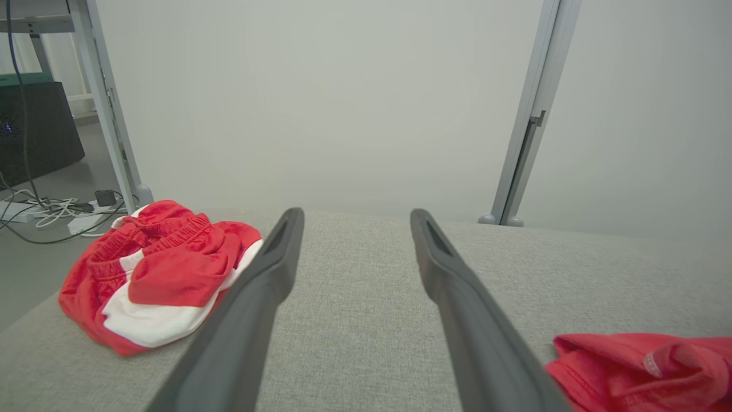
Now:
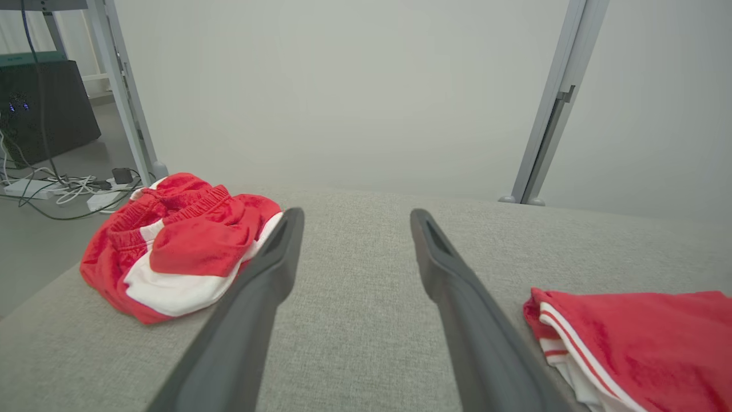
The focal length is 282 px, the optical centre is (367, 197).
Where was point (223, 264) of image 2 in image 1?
[201, 294]
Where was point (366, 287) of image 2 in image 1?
[342, 313]
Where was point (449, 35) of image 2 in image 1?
[426, 65]
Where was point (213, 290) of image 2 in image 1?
[190, 320]
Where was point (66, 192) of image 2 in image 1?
[46, 215]
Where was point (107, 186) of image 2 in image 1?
[89, 209]
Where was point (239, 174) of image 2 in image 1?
[224, 197]
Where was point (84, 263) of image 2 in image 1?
[63, 293]
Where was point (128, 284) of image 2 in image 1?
[106, 315]
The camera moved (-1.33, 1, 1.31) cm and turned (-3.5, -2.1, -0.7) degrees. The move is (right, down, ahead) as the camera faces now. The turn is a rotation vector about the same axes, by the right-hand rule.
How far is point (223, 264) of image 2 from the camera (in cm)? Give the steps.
Same point in image 1: (201, 294)
Lens distortion: small
Corrected for the turn = (201, 294) rotated by (3.5, 2.1, 0.7) degrees = (216, 271)
Disparity in x = 216 − 223 = -7 px, too small to triangulate
Depth by eye ≈ 21.8 cm
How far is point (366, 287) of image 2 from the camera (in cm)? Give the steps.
Same point in image 1: (342, 313)
Lens distortion: small
Corrected for the turn = (342, 313) rotated by (3.5, 2.1, 0.7) degrees = (352, 293)
Disparity in x = 352 − 366 = -14 px
Pixels from centre = 352 − 367 = -15 px
Depth = (focal length × move right − pixels from centre × move ahead) ÷ disparity = (282 × (-1.33) − (-15) × 1.31) ÷ (-14) = (-375.06 − (-19.65)) ÷ (-14) = -355.41 ÷ (-14) = 25.4 cm
